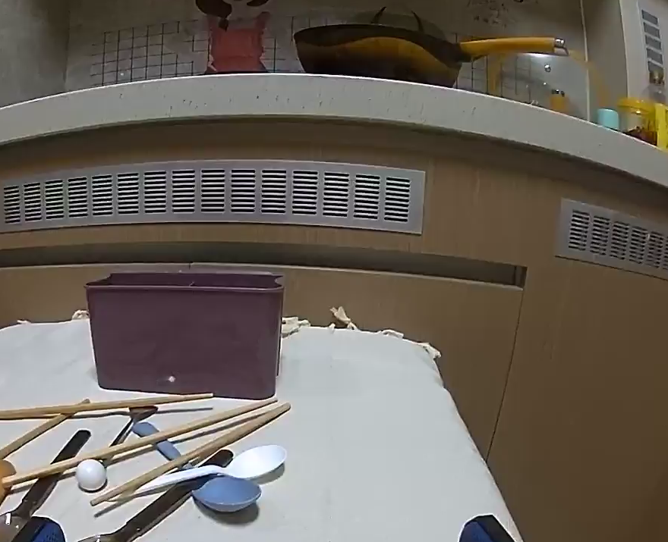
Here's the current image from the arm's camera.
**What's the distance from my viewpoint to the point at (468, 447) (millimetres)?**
~364 millimetres

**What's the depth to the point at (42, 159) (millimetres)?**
~547 millimetres

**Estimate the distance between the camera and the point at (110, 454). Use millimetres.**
~289 millimetres

